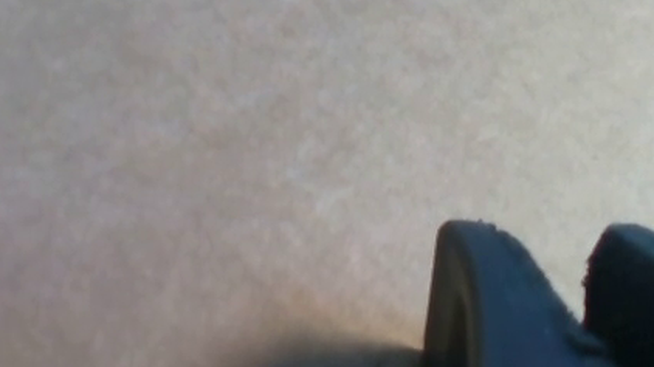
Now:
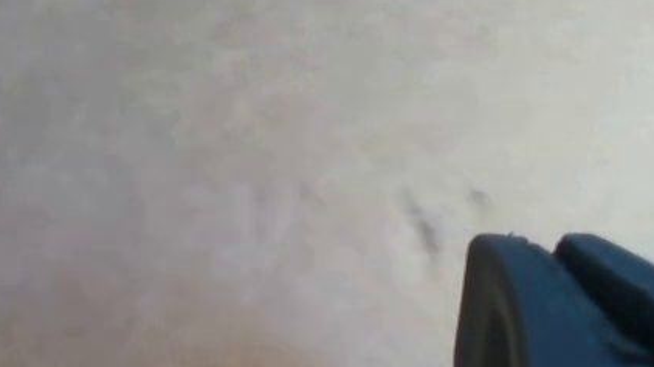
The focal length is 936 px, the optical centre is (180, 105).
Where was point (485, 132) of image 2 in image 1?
out of view
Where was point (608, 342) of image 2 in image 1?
on the gripper
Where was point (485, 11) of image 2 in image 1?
out of view
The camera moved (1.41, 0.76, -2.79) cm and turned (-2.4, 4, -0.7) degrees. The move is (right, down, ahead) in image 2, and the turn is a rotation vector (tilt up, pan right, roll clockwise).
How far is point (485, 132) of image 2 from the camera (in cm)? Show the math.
Match in image 1: out of view, so can't triangulate
Depth by eye ≈ 16.5 cm
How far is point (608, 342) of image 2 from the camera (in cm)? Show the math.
Match in image 1: it moves with the camera, so can't triangulate
Depth by eye ≈ 8.0 cm
